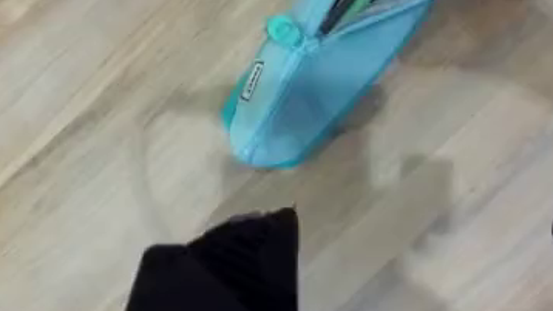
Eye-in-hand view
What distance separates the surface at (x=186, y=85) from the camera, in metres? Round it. 0.49 m
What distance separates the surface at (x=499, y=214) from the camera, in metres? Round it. 0.49 m
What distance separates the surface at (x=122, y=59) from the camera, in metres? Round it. 0.49 m
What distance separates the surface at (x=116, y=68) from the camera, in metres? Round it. 0.49 m
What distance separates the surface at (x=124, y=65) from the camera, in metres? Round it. 0.49 m
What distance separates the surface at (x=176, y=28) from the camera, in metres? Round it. 0.49 m
